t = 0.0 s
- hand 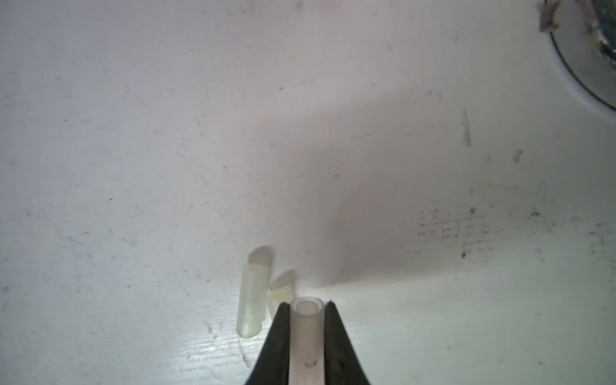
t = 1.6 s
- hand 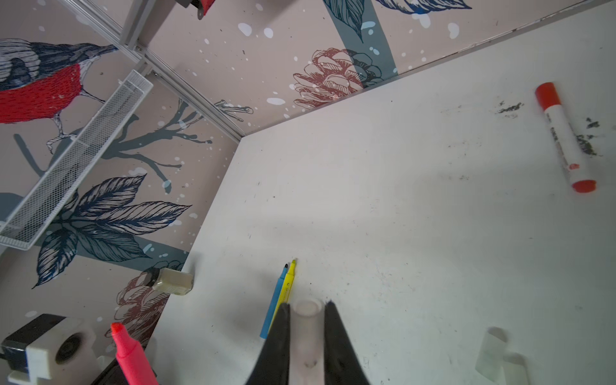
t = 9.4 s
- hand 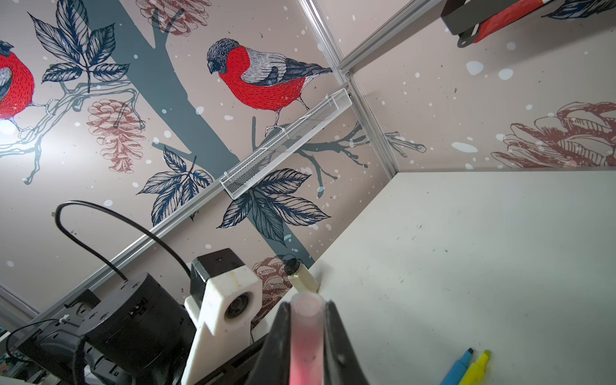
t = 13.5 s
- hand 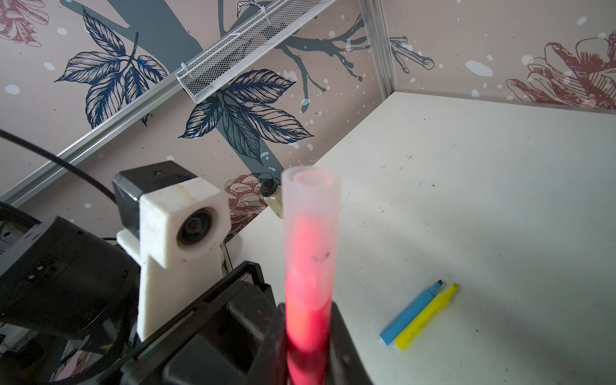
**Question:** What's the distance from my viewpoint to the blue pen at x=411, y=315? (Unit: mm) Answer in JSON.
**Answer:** {"result_mm": 307}

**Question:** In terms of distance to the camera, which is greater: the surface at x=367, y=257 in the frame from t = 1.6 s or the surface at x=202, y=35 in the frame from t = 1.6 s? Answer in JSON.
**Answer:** {"result": "surface at x=202, y=35 in the frame from t = 1.6 s"}

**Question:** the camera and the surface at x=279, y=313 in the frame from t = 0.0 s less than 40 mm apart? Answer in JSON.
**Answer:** {"result": false}

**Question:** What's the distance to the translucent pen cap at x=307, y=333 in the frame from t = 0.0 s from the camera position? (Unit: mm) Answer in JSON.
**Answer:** {"result_mm": 74}

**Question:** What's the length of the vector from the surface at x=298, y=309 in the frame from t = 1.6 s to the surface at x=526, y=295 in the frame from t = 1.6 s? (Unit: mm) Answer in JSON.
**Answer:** {"result_mm": 263}

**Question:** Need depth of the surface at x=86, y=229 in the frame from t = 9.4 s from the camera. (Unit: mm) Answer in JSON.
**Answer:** {"result_mm": 514}

